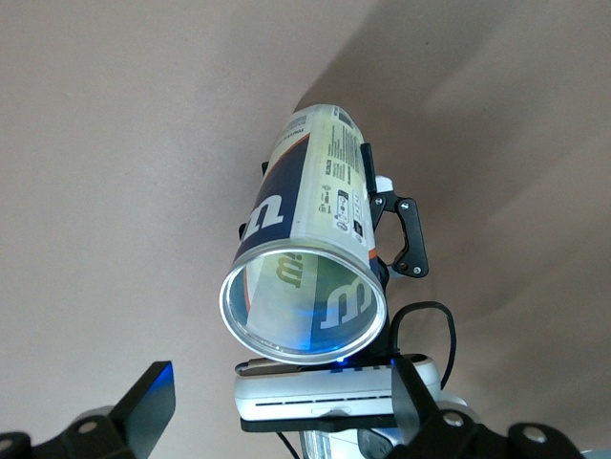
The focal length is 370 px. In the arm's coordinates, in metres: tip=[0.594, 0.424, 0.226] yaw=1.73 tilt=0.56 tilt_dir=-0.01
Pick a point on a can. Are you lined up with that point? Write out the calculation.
Can: pixel (304, 301)
Spot straight below the gripper: (299, 261)
Error right in the image ≈ 0.004 m
Error up in the image ≈ -0.011 m
Image right, in the arm's axes = (cos(yaw), sin(yaw)) = (cos(1.73), sin(1.73)) = (-0.159, 0.987)
Image up, in the arm's axes = (-sin(yaw), cos(yaw)) = (-0.987, -0.159)
Move = error right * image right + error up * image up = 0.004 * (-0.159, 0.987) + (-0.011) * (-0.987, -0.159) = (0.010, 0.006) m
Goal = tip + move = (0.594, 0.424) + (0.010, 0.006) = (0.604, 0.430) m
Distance to move = sqrt(0.010^2 + 0.006^2) = 0.012 m
Lined up (within 0.02 m)? 0.012 < 0.02, so yes
